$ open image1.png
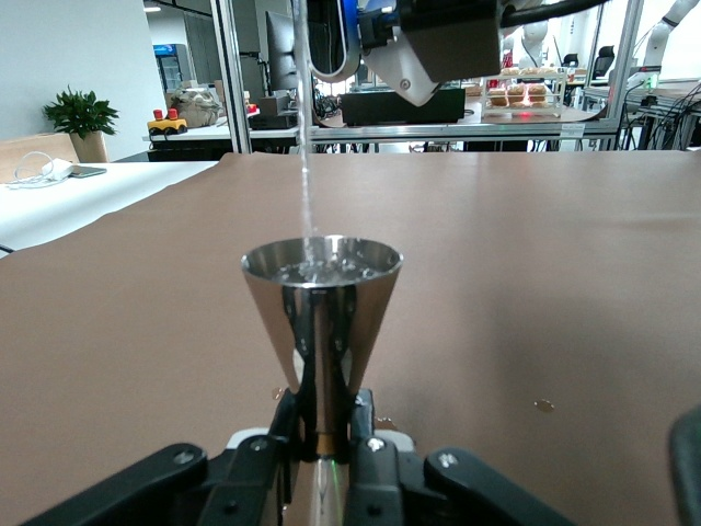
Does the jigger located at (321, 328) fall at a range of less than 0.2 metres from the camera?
yes

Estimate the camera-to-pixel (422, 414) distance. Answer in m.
0.275 metres

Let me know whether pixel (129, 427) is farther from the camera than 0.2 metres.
yes

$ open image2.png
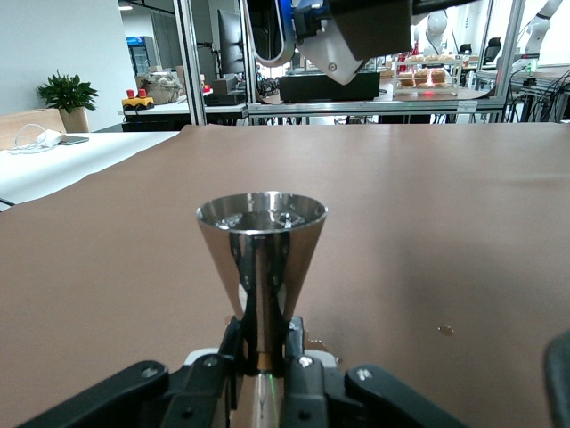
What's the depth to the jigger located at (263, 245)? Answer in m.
0.102 metres

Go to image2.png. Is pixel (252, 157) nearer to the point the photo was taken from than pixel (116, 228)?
no

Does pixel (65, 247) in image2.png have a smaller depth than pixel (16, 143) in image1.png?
yes

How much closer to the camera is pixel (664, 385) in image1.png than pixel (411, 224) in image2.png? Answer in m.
0.161 metres

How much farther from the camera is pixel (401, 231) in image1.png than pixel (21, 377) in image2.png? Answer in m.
0.331 metres

